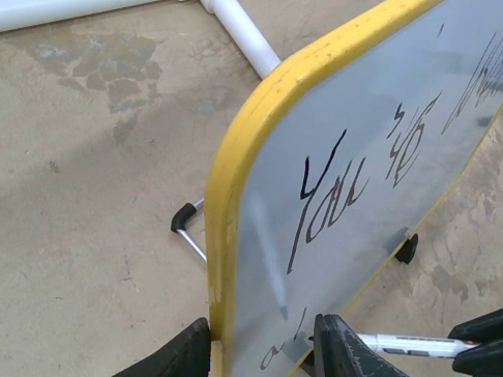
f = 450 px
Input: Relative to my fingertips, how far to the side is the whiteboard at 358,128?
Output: The off-center distance of the whiteboard at 358,128 from the gripper centerline is 2.7 centimeters right.
